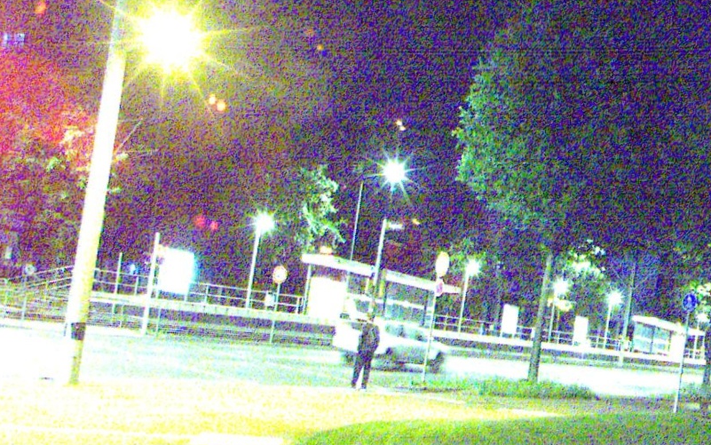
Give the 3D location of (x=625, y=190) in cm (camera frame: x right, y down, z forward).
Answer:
(717, -89, 2288)

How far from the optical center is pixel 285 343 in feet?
119

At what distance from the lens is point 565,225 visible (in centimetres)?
2332

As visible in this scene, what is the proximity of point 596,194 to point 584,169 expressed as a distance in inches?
98.4

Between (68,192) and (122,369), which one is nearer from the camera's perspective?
(122,369)

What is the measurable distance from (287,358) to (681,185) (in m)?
13.2

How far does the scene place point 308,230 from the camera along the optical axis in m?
57.8

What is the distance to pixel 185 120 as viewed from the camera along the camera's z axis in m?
75.8

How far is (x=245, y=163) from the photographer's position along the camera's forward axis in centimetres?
6037

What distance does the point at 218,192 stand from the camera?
187 ft

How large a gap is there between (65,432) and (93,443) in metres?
0.87

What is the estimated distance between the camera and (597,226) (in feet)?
75.5

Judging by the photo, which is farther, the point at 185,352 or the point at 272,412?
the point at 185,352

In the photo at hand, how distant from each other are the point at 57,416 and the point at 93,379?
661 cm

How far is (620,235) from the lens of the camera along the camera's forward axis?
2451cm

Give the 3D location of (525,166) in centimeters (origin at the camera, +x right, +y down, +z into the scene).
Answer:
(457, -148, 2363)

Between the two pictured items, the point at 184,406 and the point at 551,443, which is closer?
the point at 551,443

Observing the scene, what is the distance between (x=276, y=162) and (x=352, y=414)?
148ft

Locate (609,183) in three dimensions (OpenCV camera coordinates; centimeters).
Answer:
(663, -106, 2256)

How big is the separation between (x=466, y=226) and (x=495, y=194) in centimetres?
4860

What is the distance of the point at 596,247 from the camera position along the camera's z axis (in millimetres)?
25839

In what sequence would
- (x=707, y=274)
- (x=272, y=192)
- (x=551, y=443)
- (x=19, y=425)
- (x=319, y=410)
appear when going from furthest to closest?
(x=272, y=192), (x=707, y=274), (x=319, y=410), (x=19, y=425), (x=551, y=443)

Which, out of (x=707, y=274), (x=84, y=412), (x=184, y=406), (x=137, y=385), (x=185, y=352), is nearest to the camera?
(x=84, y=412)
